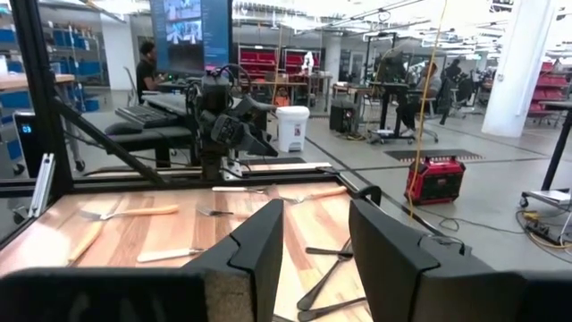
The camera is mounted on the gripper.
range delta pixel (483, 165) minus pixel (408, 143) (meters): -0.9
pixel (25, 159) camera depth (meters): 1.3
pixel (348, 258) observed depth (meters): 0.5
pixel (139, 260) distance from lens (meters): 0.5
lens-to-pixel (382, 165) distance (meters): 3.6
